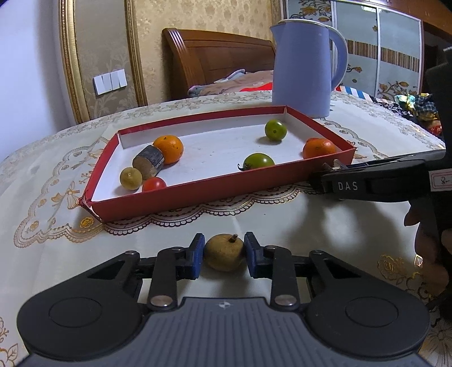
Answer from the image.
Prompt: Where would you grab the red tomato located at (154, 181), its right or left side, to pull it in toward the middle of the image?
Response: right

Prompt: In Hebrew reading order, which of the orange fruit located at (170, 145) or the green fruit located at (275, 129) would be read last?
Response: the orange fruit

Prompt: Once the image is turned upside down by a half-turn rotation, is the red tomato located at (154, 181) on the left or right of the green fruit located at (275, 129)?
Response: right

